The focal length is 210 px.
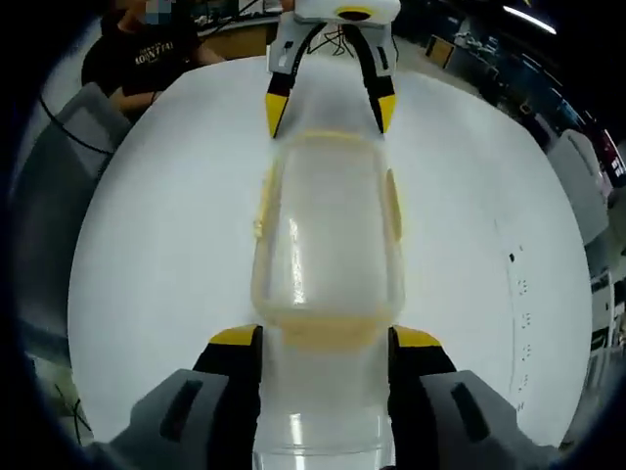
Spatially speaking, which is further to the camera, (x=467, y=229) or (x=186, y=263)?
(x=467, y=229)

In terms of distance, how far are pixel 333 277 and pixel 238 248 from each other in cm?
7.7

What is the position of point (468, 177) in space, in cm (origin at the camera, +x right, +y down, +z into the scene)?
(19.2, -7.9, 21.2)

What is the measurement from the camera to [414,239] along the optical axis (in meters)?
0.169

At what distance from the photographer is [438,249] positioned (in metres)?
0.168

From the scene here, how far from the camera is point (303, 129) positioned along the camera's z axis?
0.706 ft

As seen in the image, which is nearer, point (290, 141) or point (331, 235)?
point (331, 235)

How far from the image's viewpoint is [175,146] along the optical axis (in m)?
0.198

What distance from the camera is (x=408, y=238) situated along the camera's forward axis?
0.169 metres

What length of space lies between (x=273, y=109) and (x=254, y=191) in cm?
8.4

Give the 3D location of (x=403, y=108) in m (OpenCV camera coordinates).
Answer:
(0.131, -0.207, 0.262)

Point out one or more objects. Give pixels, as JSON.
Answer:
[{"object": "dark shirt", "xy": [147, 55]}, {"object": "grey chair", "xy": [59, 157]}]

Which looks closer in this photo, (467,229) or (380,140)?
(467,229)

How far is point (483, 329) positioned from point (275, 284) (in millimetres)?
197

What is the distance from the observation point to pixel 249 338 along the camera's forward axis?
88 mm

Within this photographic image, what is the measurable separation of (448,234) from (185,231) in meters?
0.246

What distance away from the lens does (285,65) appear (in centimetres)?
13.2

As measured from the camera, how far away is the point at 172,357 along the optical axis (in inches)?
4.47
